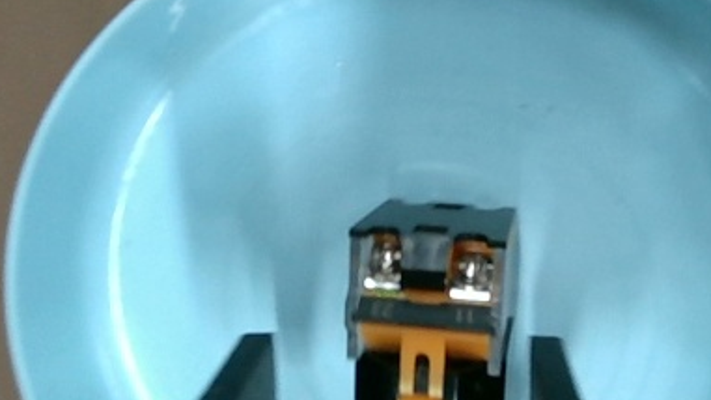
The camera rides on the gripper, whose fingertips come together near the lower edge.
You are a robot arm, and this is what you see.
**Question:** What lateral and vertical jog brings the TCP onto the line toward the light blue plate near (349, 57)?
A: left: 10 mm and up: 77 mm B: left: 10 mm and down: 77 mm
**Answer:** A

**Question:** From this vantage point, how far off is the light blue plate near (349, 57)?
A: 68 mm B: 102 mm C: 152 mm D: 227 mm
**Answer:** C

